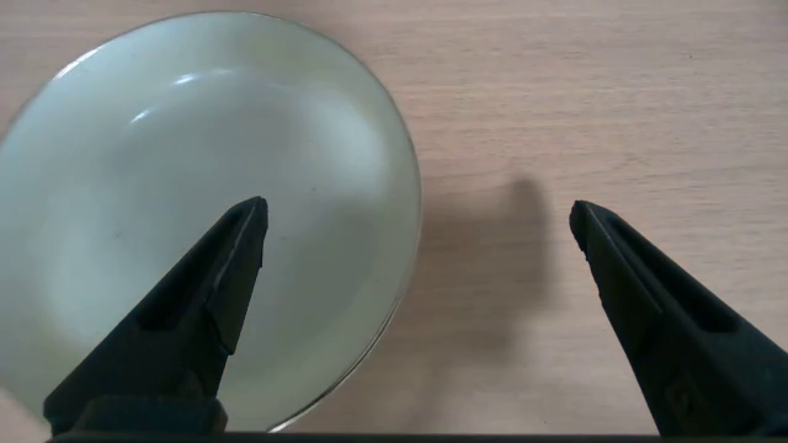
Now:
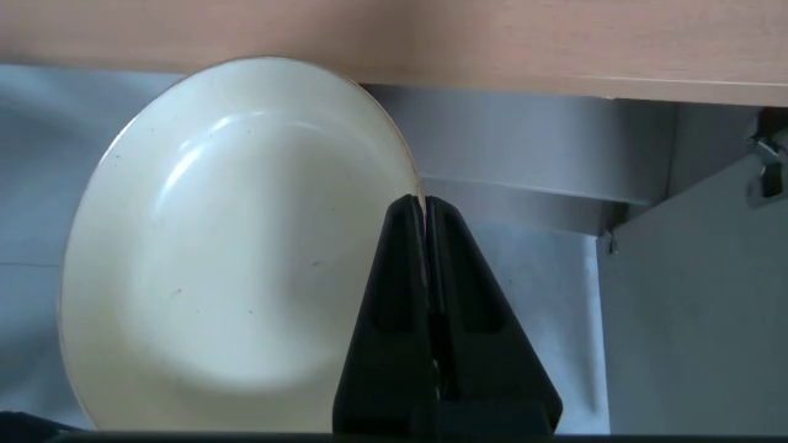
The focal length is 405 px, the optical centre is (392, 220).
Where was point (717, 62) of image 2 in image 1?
out of view
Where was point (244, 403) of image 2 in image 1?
out of view
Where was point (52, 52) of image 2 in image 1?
out of view
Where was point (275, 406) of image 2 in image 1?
out of view
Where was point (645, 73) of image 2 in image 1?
out of view
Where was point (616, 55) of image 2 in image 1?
out of view
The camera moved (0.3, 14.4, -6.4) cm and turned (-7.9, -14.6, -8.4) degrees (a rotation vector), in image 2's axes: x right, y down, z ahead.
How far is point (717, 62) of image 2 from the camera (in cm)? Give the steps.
Same point in image 1: out of view, so can't triangulate
Estimated depth ≈ 15.5 cm
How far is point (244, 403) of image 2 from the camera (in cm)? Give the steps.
Same point in image 1: out of view, so can't triangulate
Estimated depth ≈ 15.7 cm
